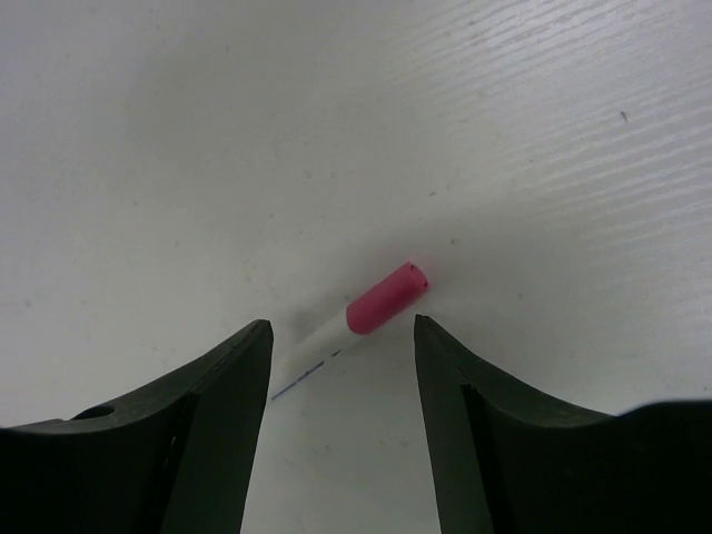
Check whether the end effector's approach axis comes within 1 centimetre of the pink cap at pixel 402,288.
no
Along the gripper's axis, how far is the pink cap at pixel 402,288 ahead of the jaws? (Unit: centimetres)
approx. 1.2 centimetres
